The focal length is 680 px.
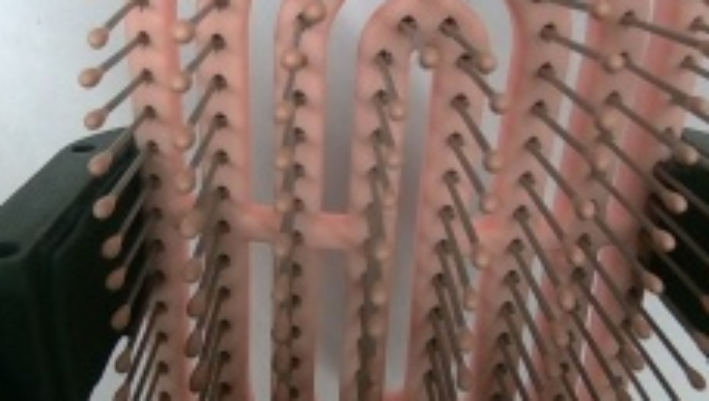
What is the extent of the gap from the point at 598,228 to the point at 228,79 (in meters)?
0.048

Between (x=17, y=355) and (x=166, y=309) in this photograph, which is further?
(x=166, y=309)

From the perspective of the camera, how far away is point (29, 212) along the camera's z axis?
0.069 metres

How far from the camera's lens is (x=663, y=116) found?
80 millimetres

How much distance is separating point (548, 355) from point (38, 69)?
11.4 centimetres

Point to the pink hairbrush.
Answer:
(430,163)

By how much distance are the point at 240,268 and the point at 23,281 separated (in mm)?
28

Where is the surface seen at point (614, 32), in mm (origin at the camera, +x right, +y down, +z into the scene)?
(29, -19, 75)

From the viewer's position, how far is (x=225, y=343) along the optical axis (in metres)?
0.089

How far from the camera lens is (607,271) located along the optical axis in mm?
86

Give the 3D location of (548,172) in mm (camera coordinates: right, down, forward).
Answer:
(23, -3, 82)

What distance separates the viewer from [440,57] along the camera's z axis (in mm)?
76

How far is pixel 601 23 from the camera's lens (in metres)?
0.075

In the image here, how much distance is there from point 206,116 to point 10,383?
0.113 ft

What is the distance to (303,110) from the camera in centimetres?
7.9

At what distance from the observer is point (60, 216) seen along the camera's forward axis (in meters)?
0.069
